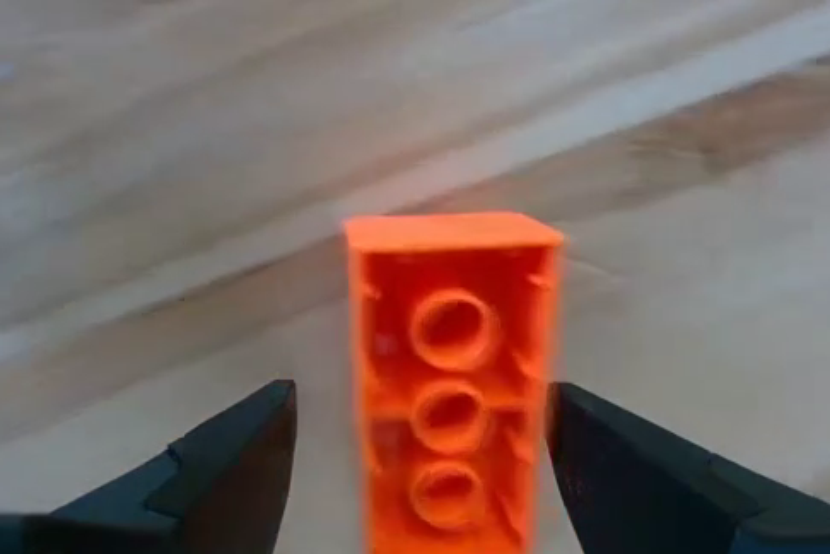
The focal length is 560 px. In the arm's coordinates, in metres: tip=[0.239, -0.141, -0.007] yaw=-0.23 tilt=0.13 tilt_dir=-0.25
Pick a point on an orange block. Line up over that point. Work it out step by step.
Orange block: at (451, 407)
Spot straight below the gripper: (430, 409)
Offset right in the image ~ 0.002 m
Offset up in the image ~ 0.007 m
Image right, in the arm's axes = (cos(yaw), sin(yaw)) = (cos(-0.23), sin(-0.23)) = (0.974, -0.228)
Image up, in the arm's axes = (-sin(yaw), cos(yaw)) = (0.228, 0.974)
Move = offset right * image right + offset up * image up = 0.002 * (0.974, -0.228) + 0.007 * (0.228, 0.974) = (0.004, 0.006) m
New position = tip + move = (0.239, -0.141) + (0.004, 0.006) = (0.243, -0.135) m
Length of the move = sqrt(0.004**2 + 0.006**2) = 0.007 m
Lined up already (within 0.02 m)? 0.007 < 0.02, so yes
